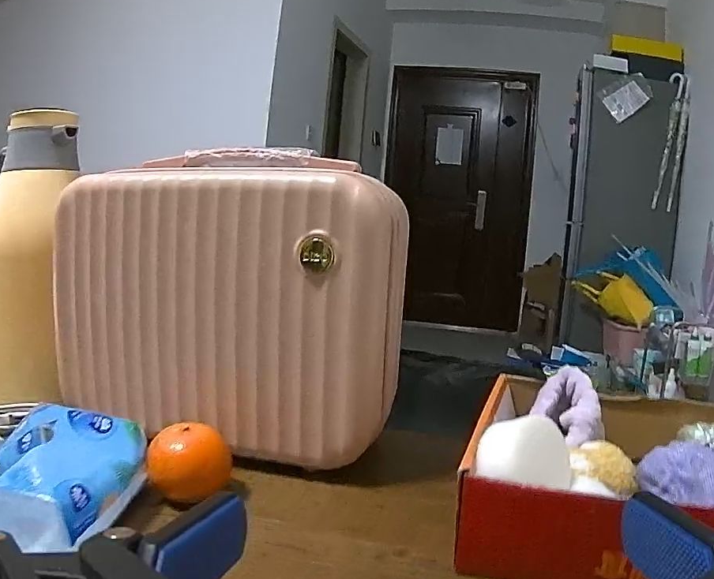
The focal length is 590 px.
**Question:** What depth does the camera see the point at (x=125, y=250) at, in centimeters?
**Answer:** 45.5 centimeters

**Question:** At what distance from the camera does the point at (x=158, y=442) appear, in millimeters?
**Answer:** 395 millimeters

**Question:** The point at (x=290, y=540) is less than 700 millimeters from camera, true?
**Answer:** yes

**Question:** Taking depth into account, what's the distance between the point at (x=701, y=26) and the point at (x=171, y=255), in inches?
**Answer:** 111.0 inches

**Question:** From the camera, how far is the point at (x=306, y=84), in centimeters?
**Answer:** 305.2 centimeters

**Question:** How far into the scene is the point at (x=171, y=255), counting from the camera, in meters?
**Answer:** 0.445 meters

